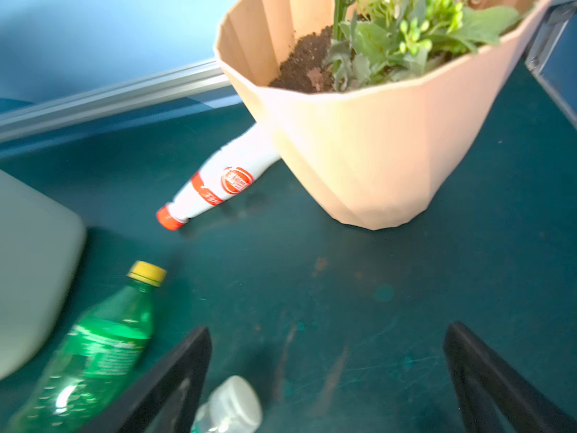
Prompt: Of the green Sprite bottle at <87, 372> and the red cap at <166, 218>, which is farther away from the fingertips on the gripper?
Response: the red cap

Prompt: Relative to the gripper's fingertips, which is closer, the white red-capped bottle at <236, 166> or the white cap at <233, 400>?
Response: the white cap

